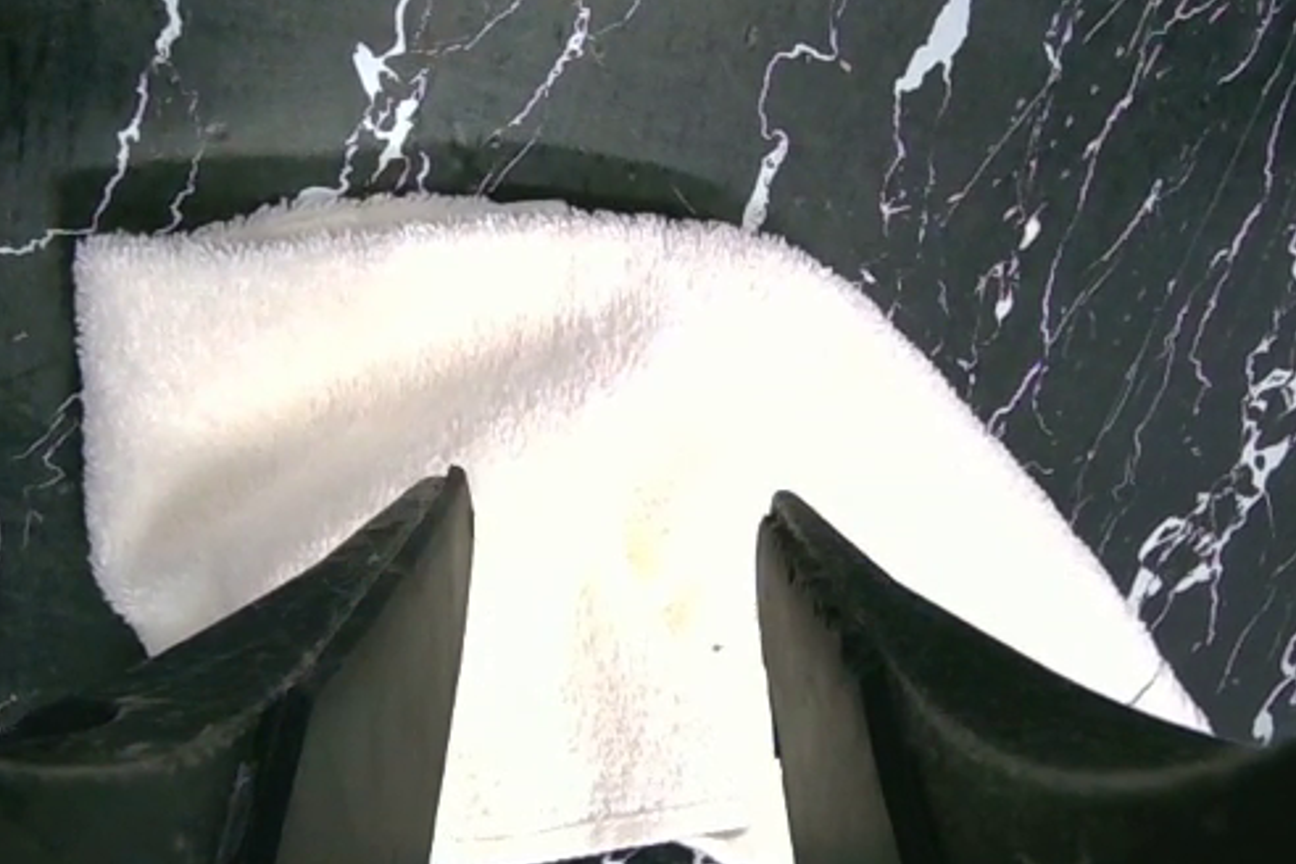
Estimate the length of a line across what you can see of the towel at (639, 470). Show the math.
True size ≈ 13.7 cm
Edge pixels: (623, 847), (651, 220)
Size in the image = √((651 − 623)² + (847 − 220)²) = 628 px
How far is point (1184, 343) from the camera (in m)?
0.36
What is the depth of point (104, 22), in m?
0.19
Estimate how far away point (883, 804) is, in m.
0.08
